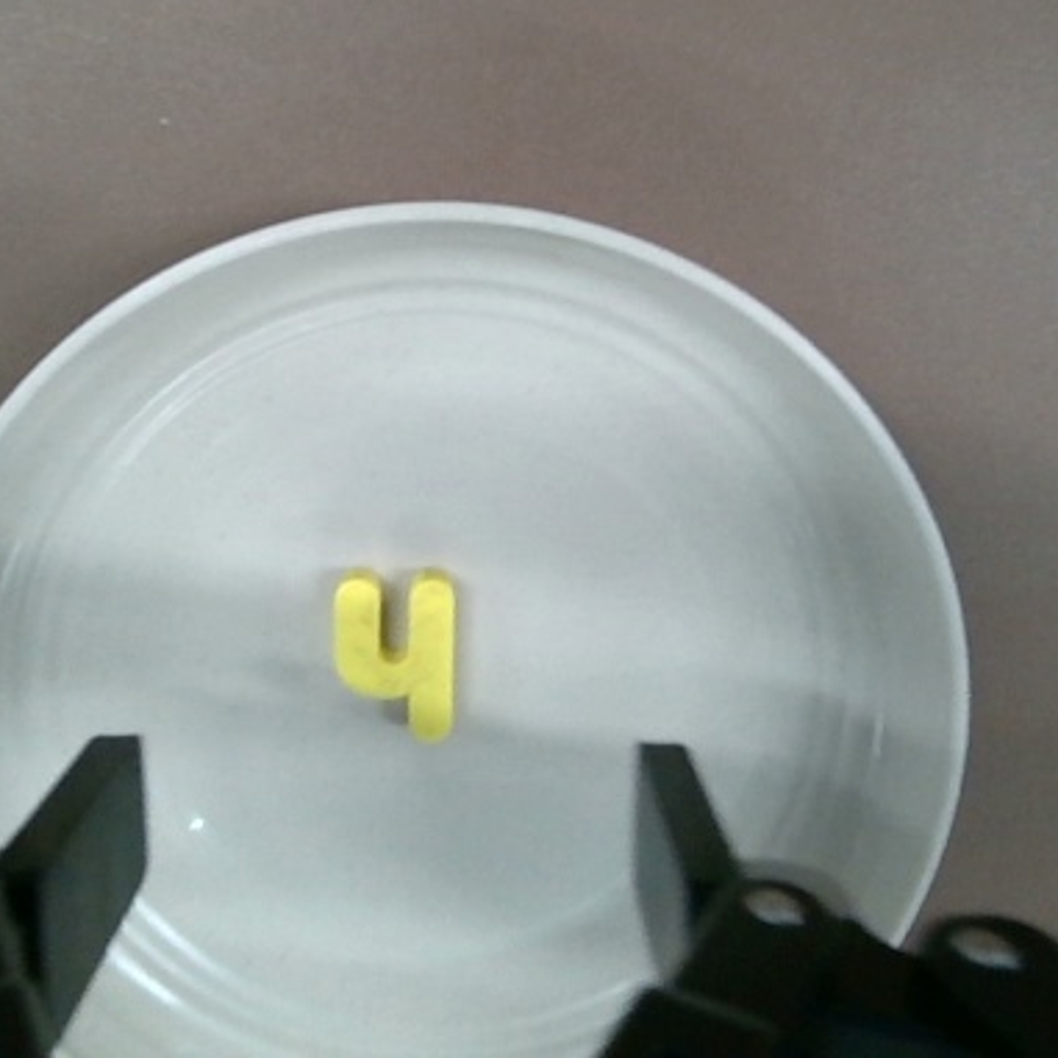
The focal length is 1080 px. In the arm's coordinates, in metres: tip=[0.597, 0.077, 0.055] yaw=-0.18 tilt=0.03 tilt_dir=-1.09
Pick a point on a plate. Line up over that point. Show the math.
Plate: at (673, 529)
Going straight down, the gripper lands at: (406, 666)
Offset right in the picture ≈ 0.053 m
Offset up in the picture ≈ 0.026 m
Picture right, in the arm's axes = (cos(yaw), sin(yaw)) = (cos(-0.18), sin(-0.18)) = (0.984, -0.179)
Picture up, in the arm's axes = (-sin(yaw), cos(yaw)) = (0.179, 0.984)
Move = offset right * picture right + offset up * picture up = 0.053 * (0.984, -0.179) + 0.026 * (0.179, 0.984) = (0.057, 0.016) m
Target = tip + move = (0.597, 0.077) + (0.057, 0.016) = (0.654, 0.093) m
Distance to move = sqrt(0.057^2 + 0.016^2) = 0.059 m
Lined up before moving (within 0.02 m)? 0.059 >= 0.02, so no
